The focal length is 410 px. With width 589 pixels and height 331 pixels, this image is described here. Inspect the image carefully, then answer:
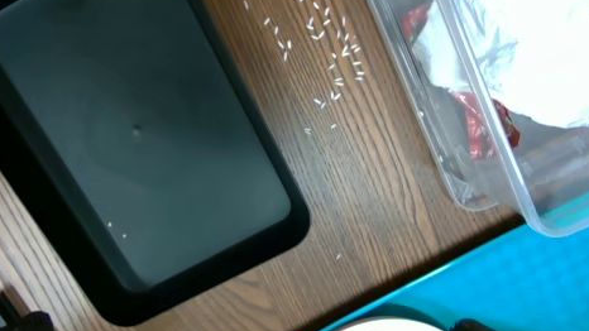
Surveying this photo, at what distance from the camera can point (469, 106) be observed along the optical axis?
33.7 centimetres

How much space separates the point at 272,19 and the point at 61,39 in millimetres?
162

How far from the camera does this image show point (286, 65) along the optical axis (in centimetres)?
33.2

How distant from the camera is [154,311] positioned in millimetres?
337

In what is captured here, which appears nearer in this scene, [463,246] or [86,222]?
[86,222]

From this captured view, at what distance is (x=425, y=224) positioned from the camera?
14.70 inches

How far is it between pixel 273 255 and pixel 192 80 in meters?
0.157

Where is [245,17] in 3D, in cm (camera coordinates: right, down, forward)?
(-3.8, -11.4, 32.1)

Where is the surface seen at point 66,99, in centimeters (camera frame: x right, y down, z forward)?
(-18.0, -5.3, 31.0)

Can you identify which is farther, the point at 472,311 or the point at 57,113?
the point at 472,311

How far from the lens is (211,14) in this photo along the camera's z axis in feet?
1.040

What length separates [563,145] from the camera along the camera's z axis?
1.215ft

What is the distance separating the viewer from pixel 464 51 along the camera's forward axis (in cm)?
24.7

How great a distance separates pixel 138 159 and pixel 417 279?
263 millimetres

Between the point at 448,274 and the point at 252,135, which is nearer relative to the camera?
the point at 252,135

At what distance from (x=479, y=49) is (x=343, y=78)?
98 mm

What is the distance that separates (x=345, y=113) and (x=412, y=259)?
147mm

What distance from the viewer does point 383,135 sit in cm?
35.3

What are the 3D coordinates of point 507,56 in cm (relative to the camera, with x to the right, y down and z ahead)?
(14.3, -7.3, 29.6)

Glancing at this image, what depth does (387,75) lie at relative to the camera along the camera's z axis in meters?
0.345

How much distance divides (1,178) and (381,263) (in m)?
0.331
